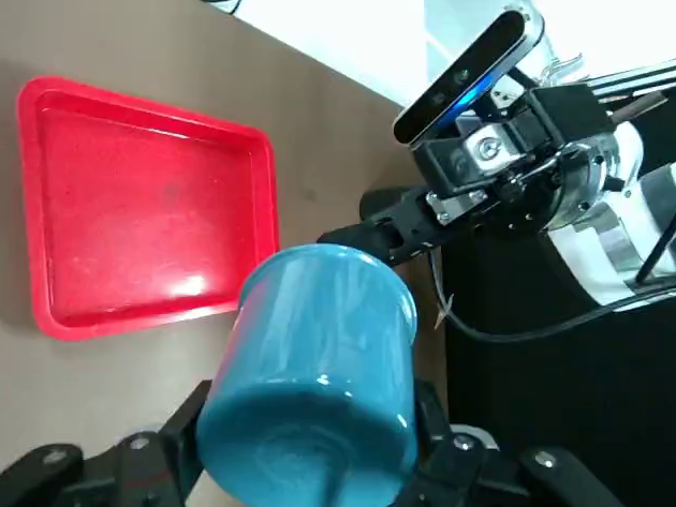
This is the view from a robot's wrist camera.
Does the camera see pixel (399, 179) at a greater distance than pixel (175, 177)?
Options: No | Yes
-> Yes
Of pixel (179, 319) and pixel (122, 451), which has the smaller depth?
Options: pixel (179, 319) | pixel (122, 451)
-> pixel (122, 451)
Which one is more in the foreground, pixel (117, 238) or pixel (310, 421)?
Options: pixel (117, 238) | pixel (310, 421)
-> pixel (310, 421)
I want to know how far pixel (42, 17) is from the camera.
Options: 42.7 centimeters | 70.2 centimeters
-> 42.7 centimeters
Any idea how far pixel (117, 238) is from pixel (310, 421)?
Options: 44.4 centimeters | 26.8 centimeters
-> 44.4 centimeters
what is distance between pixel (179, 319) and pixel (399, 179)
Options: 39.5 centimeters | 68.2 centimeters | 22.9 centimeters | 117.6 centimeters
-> 68.2 centimeters
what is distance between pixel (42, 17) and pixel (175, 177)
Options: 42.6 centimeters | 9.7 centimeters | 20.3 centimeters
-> 20.3 centimeters
